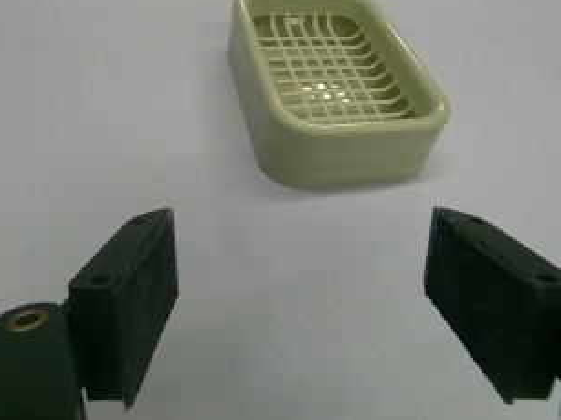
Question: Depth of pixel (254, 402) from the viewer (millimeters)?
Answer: Around 124 mm

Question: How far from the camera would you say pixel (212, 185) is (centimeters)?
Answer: Around 17.4 cm

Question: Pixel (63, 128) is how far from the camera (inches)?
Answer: Around 7.1 in

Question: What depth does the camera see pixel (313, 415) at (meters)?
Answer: Around 0.125 m

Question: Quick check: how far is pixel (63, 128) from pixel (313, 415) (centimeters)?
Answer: Around 16.3 cm

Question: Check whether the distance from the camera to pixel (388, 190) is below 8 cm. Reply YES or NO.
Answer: NO

